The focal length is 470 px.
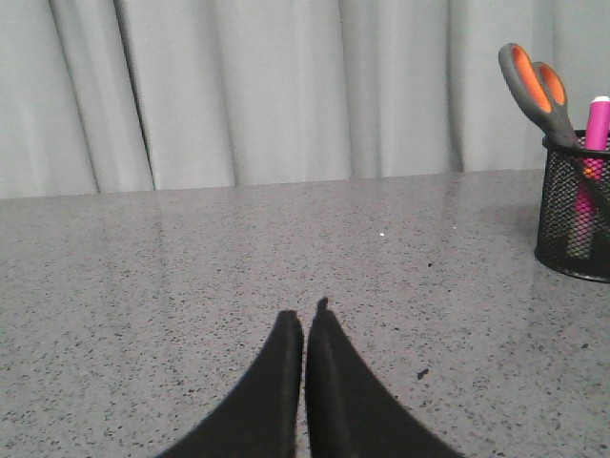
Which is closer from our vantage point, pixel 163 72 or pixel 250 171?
pixel 163 72

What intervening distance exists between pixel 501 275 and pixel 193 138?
1.327ft

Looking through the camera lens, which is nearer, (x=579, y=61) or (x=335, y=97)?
(x=335, y=97)

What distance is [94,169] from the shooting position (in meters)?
0.619

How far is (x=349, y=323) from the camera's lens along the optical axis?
30.7 centimetres

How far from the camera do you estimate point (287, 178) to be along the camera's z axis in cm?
64.3

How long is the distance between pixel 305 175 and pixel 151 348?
37.3cm

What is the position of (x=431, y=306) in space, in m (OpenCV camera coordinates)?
(0.086, 0.066, 0.323)

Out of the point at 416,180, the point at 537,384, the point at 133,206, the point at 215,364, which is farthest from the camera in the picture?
the point at 416,180

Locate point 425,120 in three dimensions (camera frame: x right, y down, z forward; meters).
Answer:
(0.159, -0.118, 0.624)

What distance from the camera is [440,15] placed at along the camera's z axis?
1.949 feet

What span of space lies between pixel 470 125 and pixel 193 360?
0.501 meters

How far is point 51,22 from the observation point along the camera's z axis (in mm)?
554

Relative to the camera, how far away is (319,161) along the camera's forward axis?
62.3 centimetres

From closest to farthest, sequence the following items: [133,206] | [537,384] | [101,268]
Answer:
[537,384] < [101,268] < [133,206]

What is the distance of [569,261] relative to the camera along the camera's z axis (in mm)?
355

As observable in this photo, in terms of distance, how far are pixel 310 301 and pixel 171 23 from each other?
38.9 centimetres

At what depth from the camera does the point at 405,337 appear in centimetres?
29.1

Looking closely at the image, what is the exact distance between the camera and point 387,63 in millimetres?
590

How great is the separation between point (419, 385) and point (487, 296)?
0.111 meters

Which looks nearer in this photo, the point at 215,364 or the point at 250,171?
the point at 215,364

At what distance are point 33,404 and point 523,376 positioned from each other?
26.2 centimetres

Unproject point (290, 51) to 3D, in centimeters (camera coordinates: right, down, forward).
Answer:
(-1.9, -19.9, 59.0)
